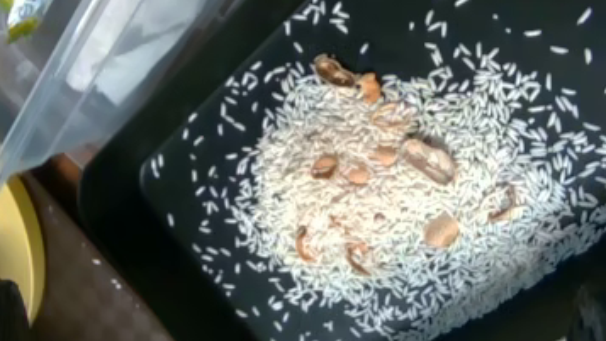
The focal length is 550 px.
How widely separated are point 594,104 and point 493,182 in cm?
5.3

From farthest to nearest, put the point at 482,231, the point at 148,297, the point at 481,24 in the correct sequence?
1. the point at 148,297
2. the point at 482,231
3. the point at 481,24

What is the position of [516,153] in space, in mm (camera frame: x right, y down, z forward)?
(93, -8, 242)

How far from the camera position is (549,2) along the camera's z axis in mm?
224

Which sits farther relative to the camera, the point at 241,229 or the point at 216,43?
the point at 241,229

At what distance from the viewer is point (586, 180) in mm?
236

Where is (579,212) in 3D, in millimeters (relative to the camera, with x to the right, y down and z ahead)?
(119, 18, 241)

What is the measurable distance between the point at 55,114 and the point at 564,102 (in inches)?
8.31

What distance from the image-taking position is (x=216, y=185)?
0.978ft

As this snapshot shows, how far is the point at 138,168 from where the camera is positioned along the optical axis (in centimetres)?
31.0

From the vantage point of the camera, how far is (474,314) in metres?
0.268

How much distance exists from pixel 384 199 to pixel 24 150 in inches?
6.27

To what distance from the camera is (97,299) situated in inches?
13.54

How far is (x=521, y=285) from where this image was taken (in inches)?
10.10

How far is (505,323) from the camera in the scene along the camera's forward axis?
26.0cm

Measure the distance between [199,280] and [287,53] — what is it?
5.40 inches

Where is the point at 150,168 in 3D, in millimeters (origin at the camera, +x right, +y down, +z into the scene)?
(-86, -1, 310)

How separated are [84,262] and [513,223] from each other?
24.8 cm

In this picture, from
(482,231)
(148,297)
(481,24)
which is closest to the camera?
(481,24)

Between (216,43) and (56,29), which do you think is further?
(56,29)

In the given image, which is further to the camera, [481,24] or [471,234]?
[471,234]

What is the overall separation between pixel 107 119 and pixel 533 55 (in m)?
0.208

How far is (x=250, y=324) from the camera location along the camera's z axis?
1.027 ft
